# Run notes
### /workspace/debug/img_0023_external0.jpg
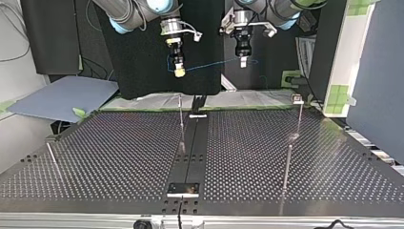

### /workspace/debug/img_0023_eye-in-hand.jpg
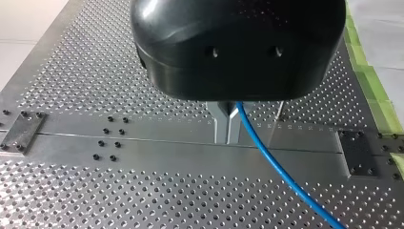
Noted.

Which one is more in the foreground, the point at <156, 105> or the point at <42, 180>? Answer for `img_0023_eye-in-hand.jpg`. The point at <42, 180>
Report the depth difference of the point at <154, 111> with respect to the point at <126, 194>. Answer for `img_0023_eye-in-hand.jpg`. 11.5 centimetres
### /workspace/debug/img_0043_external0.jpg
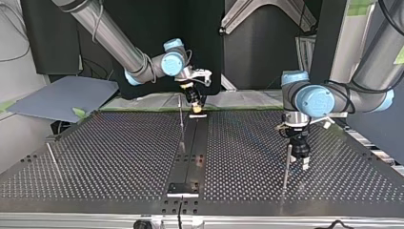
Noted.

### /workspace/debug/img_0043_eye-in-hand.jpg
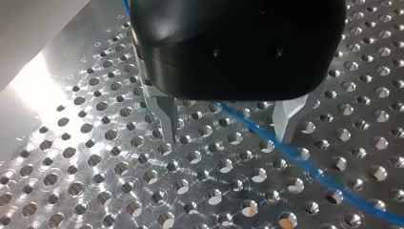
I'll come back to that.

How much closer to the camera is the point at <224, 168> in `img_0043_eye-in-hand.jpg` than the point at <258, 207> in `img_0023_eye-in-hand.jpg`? 29.3 centimetres
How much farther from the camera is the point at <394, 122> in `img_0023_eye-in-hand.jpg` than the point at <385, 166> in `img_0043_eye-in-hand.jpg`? 42.7 centimetres
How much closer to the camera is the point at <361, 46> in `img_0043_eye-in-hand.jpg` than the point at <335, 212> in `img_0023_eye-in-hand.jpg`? 24.7 centimetres
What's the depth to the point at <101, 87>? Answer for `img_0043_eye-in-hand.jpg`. 22.3 centimetres
